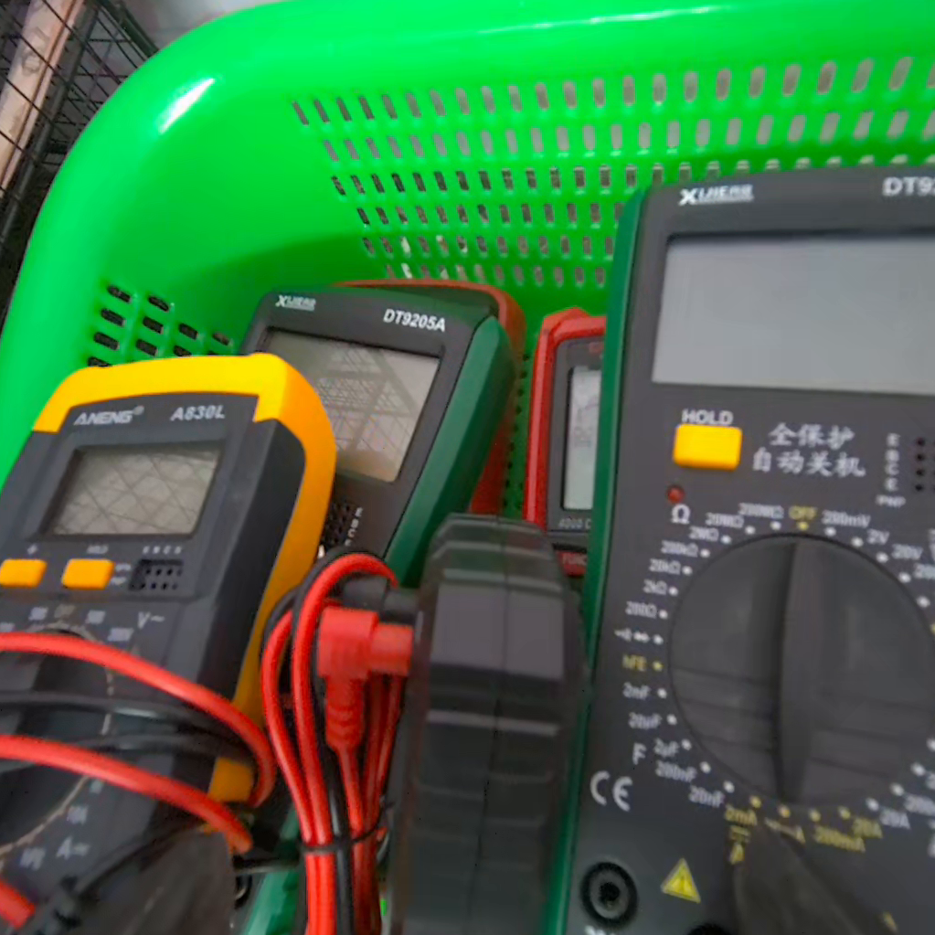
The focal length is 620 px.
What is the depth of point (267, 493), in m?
0.128
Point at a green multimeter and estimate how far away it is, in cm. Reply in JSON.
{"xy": [816, 536], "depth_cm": 11.5}
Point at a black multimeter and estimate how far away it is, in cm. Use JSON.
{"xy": [486, 711], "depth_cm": 9.2}
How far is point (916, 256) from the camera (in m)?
0.123
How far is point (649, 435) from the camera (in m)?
0.129
